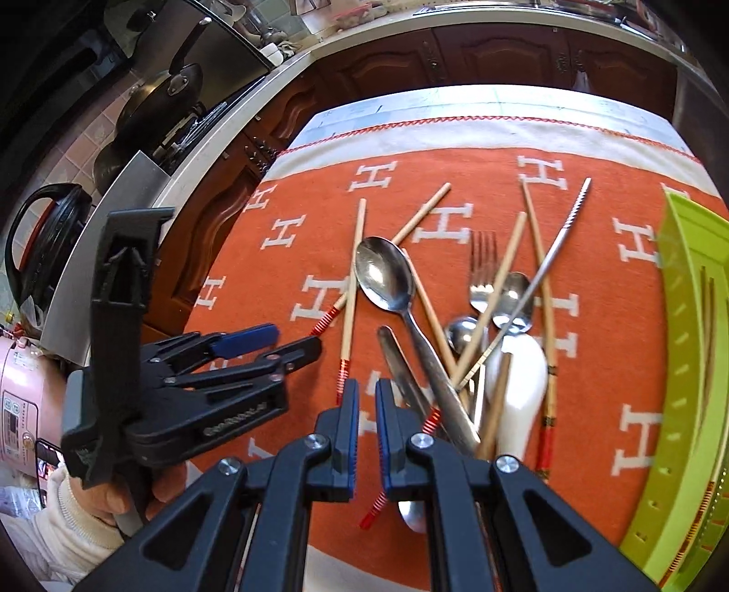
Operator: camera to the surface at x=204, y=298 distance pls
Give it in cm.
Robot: I'd say 30.7 cm.
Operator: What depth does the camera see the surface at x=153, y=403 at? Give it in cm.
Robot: About 9.3 cm from the camera.
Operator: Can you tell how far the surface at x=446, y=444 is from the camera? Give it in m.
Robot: Estimated at 0.078 m.
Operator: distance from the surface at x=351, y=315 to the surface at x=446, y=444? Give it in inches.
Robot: Looks like 5.4 in.
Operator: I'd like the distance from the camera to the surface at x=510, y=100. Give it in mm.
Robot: Close to 258 mm.
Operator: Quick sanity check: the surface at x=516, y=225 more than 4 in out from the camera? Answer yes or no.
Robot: yes
